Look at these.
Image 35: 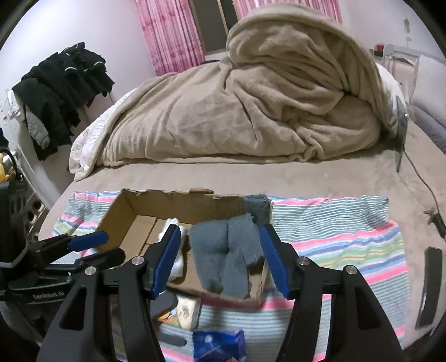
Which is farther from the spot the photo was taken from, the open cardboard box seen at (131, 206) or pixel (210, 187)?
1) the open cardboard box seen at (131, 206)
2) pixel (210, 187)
2)
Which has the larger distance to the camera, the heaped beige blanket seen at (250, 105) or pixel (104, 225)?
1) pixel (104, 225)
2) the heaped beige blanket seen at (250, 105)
2)
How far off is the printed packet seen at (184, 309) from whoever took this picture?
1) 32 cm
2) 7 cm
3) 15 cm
3)
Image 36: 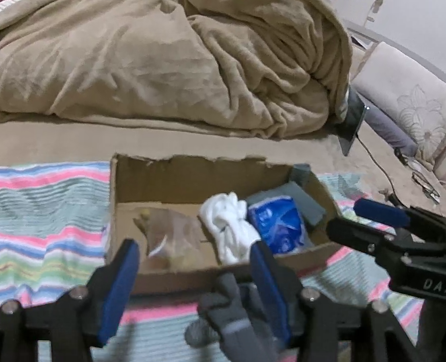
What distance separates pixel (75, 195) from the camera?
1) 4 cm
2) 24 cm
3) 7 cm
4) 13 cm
2)
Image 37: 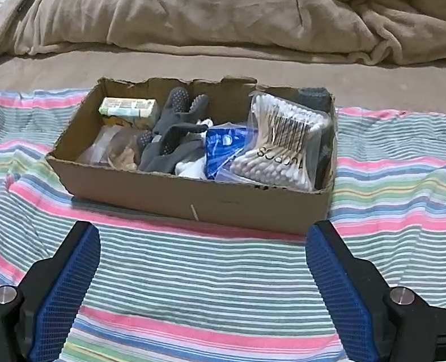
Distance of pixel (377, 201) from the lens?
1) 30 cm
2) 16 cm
1)
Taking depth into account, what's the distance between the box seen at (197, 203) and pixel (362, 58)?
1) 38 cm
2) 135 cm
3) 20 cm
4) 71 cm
1)
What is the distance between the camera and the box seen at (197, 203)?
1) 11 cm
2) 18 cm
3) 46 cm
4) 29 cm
4)
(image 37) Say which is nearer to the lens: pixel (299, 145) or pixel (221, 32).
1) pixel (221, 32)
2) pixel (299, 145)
2)
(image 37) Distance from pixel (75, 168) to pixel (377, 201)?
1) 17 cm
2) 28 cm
2)
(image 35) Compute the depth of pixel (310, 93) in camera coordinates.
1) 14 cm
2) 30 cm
2)
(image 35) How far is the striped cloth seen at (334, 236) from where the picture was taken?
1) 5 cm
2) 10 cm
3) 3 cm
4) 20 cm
4)
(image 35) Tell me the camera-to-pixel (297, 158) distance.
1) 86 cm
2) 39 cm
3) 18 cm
2)
